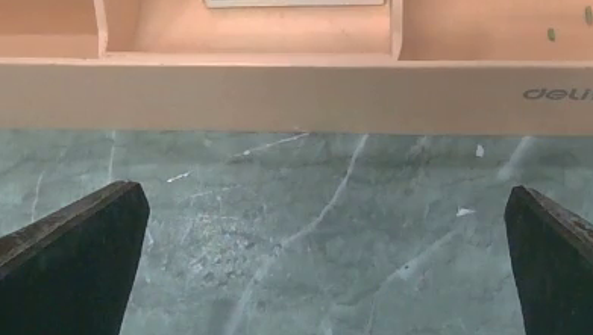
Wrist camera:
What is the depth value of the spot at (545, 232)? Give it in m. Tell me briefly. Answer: Relative to the camera, the spot at (545, 232) sits at a depth of 0.121 m.
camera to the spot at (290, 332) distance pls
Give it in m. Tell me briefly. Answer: From the lens, the spot at (290, 332) is about 0.188 m away.
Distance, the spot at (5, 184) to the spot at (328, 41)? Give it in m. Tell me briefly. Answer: Straight-line distance, the spot at (5, 184) to the spot at (328, 41): 0.114 m.
